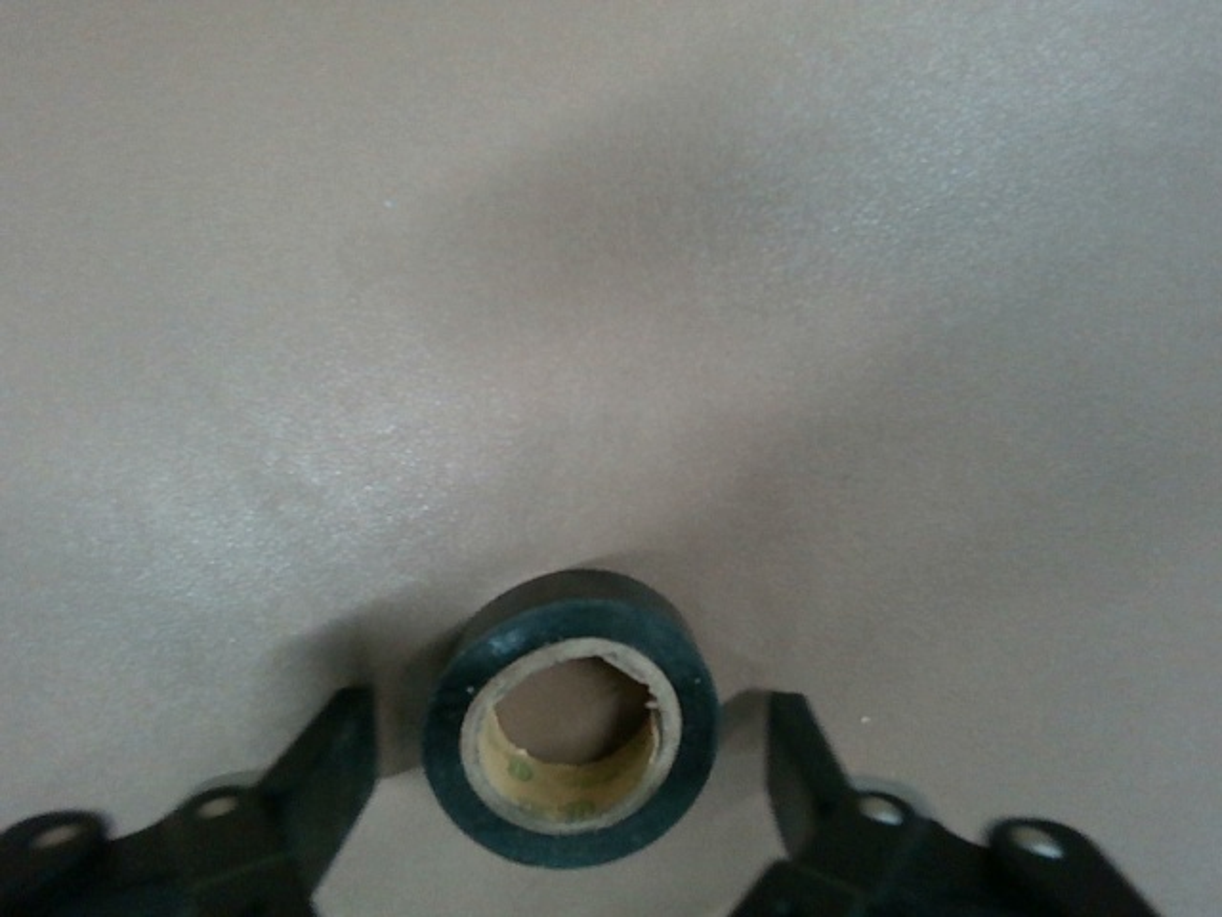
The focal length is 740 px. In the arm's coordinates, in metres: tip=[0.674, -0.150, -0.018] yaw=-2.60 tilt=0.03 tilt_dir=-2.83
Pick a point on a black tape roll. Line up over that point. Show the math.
Black tape roll: at (575, 717)
Going straight down, the gripper lands at: (570, 746)
Offset right in the picture ≈ 0.002 m
Offset up in the picture ≈ 0.013 m
Picture right, in the arm's axes = (cos(yaw), sin(yaw)) = (cos(-2.60), sin(-2.60)) = (-0.857, -0.516)
Picture up, in the arm's axes = (-sin(yaw), cos(yaw)) = (0.516, -0.857)
Move = offset right × picture right + offset up × picture up = 0.002 × (-0.857, -0.516) + 0.013 × (0.516, -0.857) = (0.005, -0.012) m
New position = tip + move = (0.674, -0.150) + (0.005, -0.012) = (0.679, -0.162) m
Distance to move = √(0.005² + (-0.012)²) = 0.013 m
Already lined up (within 0.02 m)? 0.013 < 0.02, so yes
